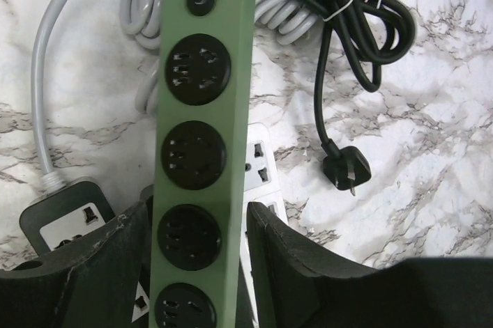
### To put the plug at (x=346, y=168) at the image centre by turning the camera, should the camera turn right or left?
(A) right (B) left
A

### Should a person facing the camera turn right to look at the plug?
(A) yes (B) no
B

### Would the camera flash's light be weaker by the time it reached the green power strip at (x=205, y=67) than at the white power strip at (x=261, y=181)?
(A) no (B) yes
A

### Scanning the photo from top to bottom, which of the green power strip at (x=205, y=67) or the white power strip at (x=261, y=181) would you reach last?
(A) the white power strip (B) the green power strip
A

